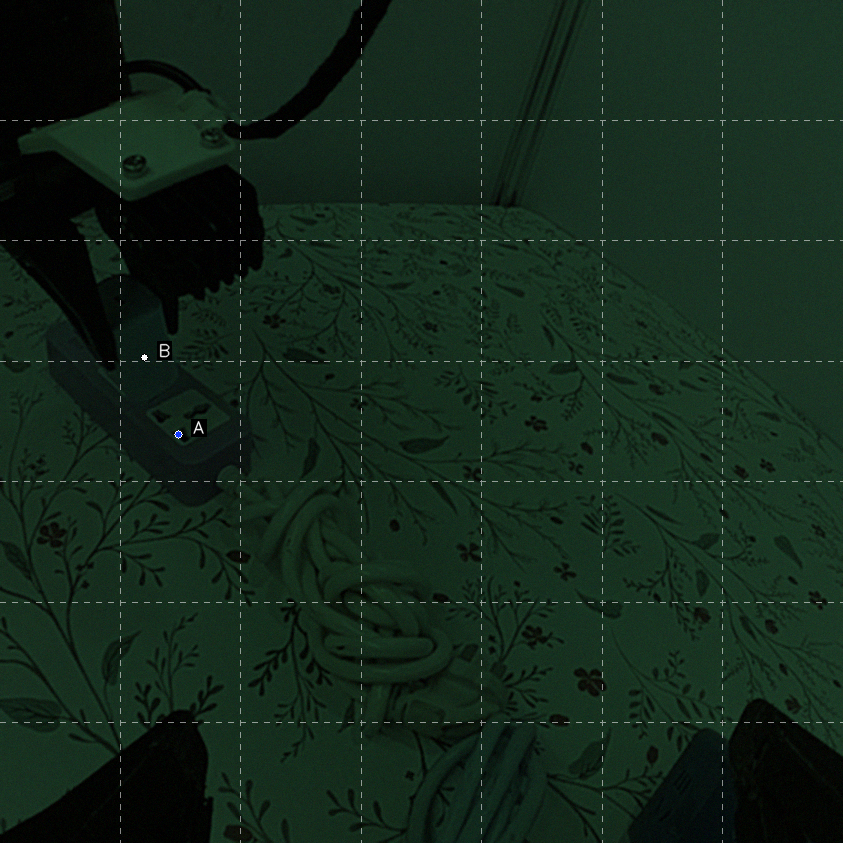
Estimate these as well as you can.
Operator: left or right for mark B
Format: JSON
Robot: {"answer": "left"}
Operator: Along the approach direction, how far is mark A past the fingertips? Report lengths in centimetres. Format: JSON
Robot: {"answer_cm": 20}
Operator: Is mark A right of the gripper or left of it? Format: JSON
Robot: {"answer": "left"}
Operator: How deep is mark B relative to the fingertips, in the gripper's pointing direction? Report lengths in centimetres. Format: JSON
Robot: {"answer_cm": 17}
